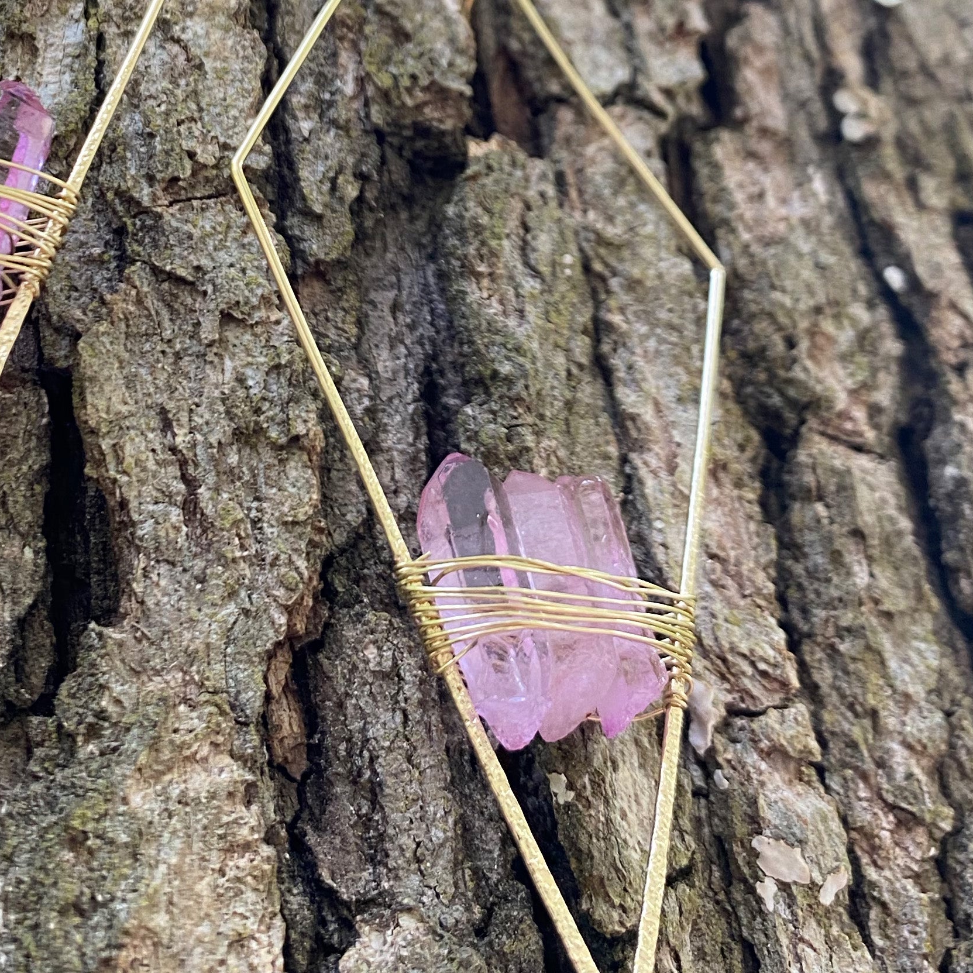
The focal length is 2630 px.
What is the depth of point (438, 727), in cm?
14.6
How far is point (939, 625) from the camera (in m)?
0.163
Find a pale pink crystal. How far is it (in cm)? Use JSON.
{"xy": [537, 655], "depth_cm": 14.5}
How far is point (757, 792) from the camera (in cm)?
15.1
